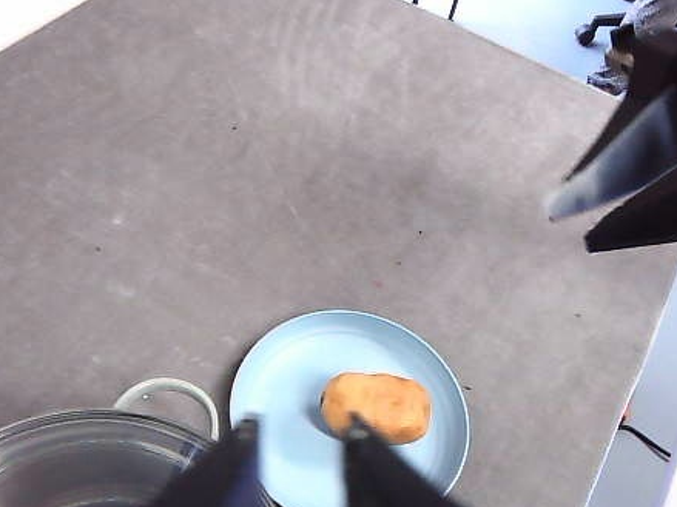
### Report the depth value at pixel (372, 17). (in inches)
Roughly 39.0in

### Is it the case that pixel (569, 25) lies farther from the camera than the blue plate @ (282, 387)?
Yes

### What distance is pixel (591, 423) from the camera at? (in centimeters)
Roughly 63.6cm

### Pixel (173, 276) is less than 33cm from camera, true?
No

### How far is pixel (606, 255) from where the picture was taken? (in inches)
Roughly 30.2in

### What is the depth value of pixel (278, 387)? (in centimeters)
Roughly 60.5cm

